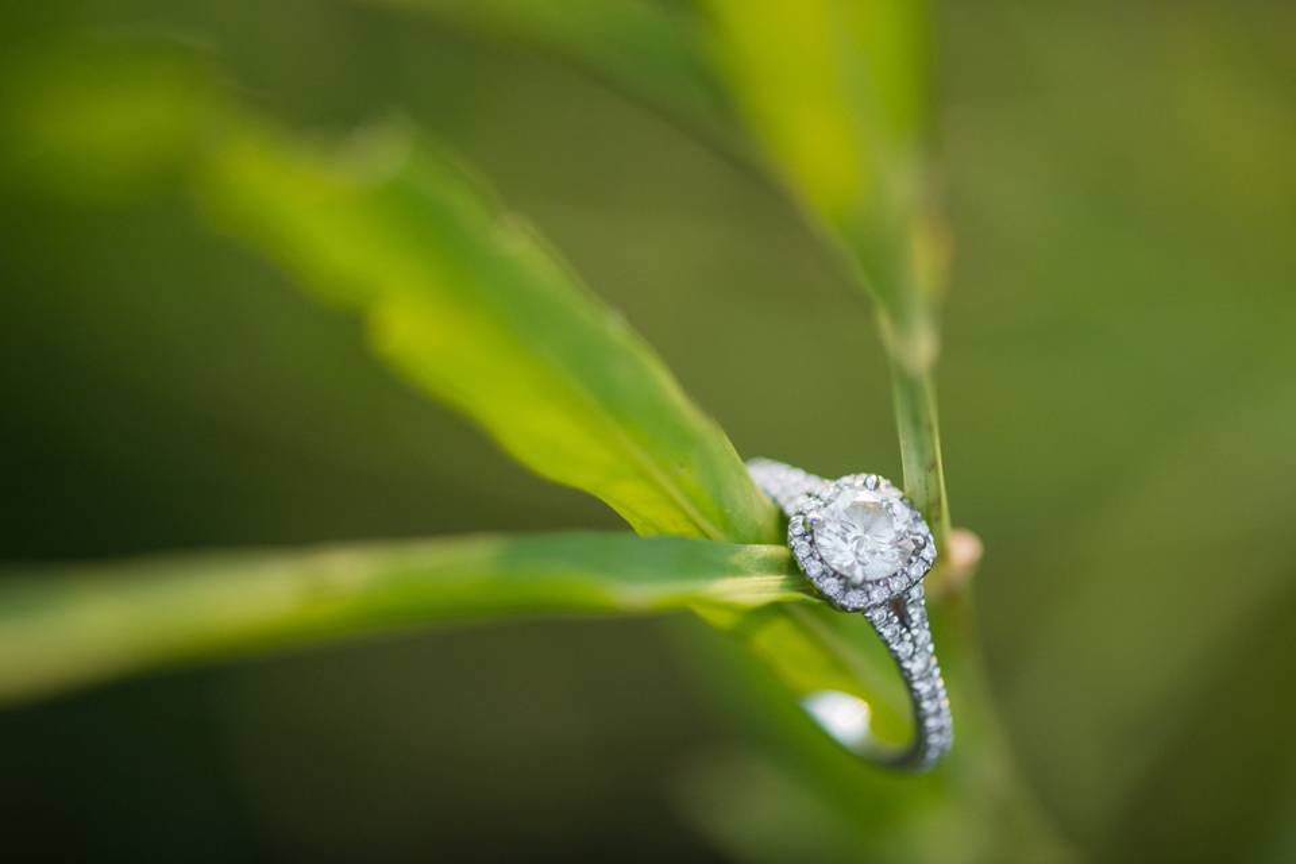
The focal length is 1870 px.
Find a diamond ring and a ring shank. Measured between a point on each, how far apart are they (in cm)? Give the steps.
Diamond ring: pixel (874, 583), depth ~ 10.8 cm
Ring shank: pixel (897, 640), depth ~ 11.2 cm
Offset in the image plane ~ 0.4 cm
Depth offset = 11.2 - 10.8 = 0.4 cm
Total distance = sqrt(offset in the image plane**2 + depth offset**2) = sqrt(0.4**2 + 0.4**2) = 0.6 cm
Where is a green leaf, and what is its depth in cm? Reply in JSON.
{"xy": [488, 324], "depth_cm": 11.2}
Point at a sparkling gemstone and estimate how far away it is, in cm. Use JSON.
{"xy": [863, 536], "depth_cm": 10.7}
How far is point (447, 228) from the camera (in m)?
0.112
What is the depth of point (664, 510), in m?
0.110
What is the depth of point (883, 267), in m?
0.126
